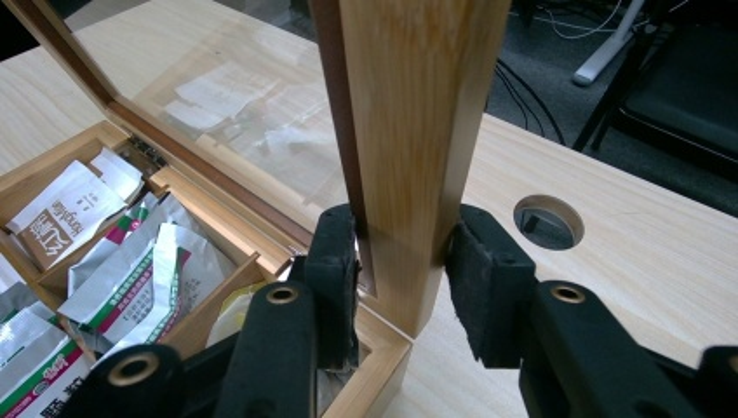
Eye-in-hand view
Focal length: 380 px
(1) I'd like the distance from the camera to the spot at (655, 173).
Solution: 1150 millimeters
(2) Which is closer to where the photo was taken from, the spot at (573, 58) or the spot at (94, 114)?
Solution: the spot at (94, 114)
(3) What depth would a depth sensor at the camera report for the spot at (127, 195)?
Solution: 203 millimeters
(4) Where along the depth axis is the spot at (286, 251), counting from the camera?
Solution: 174 millimeters
